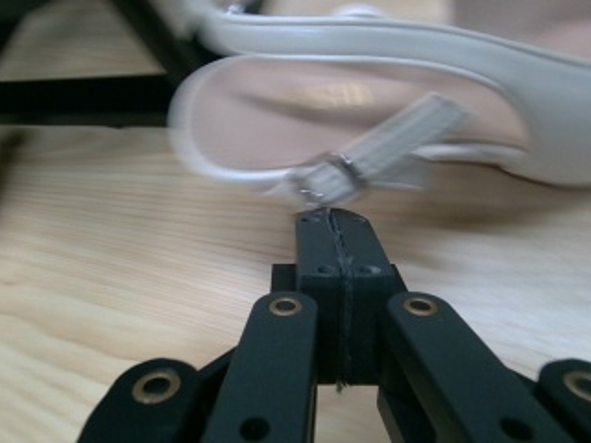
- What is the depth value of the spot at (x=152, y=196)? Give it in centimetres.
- Around 20.8 cm
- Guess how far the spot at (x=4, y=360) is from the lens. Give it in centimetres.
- Around 19.6 cm
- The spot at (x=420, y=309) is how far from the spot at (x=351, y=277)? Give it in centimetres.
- Around 1.4 cm
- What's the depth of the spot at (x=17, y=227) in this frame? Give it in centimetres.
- Around 23.3 cm
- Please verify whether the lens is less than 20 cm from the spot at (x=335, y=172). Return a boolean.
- True
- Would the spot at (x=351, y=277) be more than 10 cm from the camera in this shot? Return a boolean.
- False
